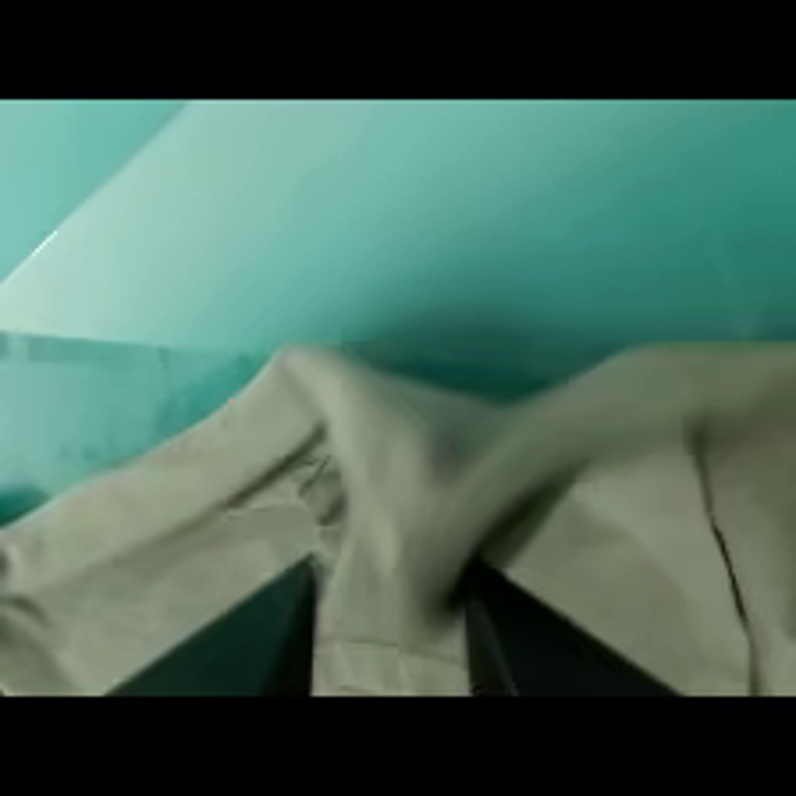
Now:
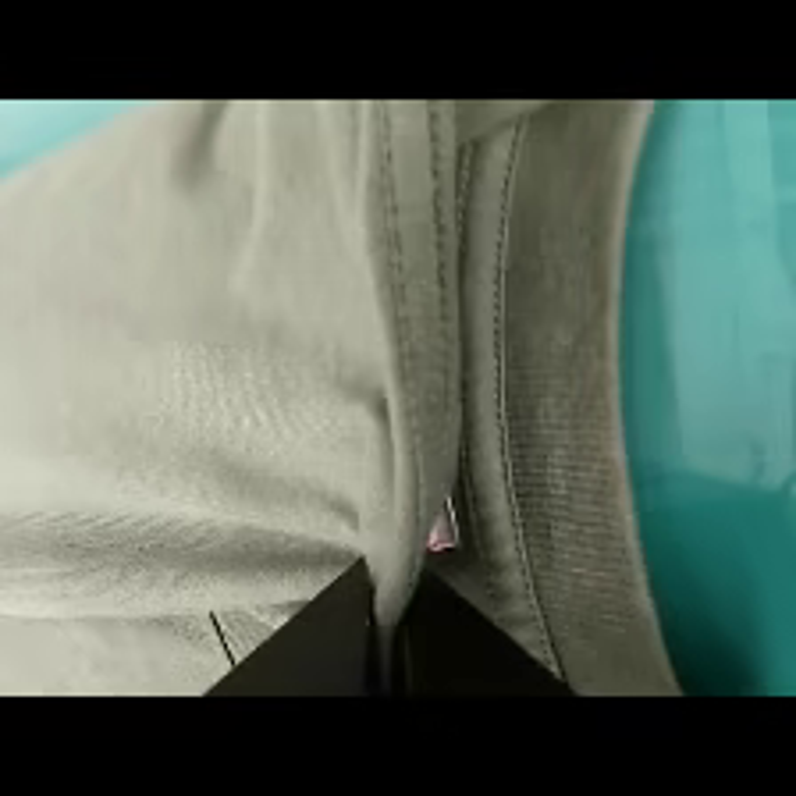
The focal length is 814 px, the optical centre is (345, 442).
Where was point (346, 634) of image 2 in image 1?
on the gripper
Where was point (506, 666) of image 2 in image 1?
on the gripper
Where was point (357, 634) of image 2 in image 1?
on the gripper
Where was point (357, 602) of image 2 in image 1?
on the gripper
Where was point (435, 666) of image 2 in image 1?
on the gripper
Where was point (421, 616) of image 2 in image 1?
on the gripper
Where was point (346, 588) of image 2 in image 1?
on the gripper
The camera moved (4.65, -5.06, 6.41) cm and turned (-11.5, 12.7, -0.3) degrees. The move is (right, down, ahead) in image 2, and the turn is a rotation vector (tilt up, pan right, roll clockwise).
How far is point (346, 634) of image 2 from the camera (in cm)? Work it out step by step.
Match in image 1: it moves with the camera, so can't triangulate
Depth by eye ≈ 12.5 cm
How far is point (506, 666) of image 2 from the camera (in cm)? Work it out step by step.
Match in image 1: it moves with the camera, so can't triangulate
Depth by eye ≈ 11.2 cm
